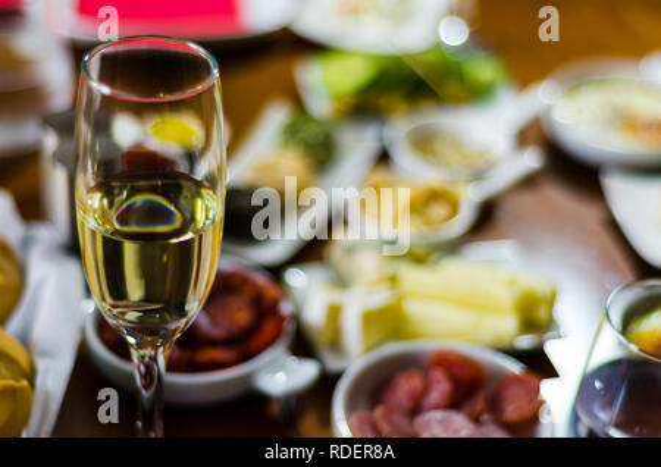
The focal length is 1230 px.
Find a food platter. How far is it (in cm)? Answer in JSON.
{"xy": [476, 253], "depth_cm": 89.4}
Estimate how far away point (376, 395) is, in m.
0.734
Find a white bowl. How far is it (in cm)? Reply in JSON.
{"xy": [216, 382], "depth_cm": 72.7}
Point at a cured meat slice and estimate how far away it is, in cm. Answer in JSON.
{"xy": [444, 425], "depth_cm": 69.4}
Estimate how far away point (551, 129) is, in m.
1.060
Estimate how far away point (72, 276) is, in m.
0.778
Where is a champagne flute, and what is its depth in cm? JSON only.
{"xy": [149, 193], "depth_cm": 62.4}
